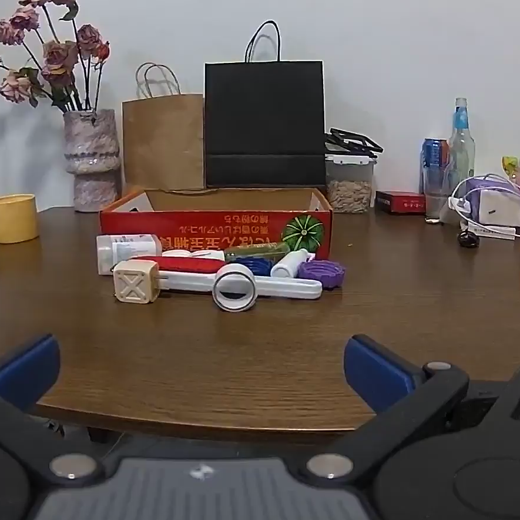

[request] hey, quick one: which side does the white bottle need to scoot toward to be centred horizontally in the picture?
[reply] Right
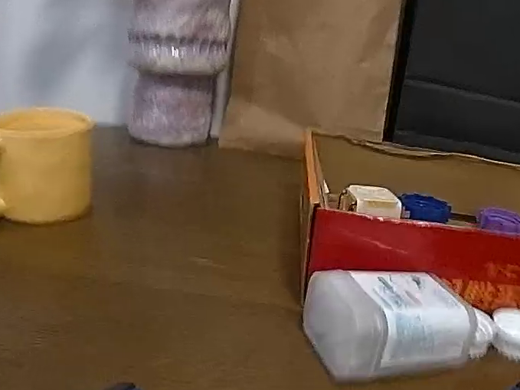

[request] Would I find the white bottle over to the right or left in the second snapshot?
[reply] Right
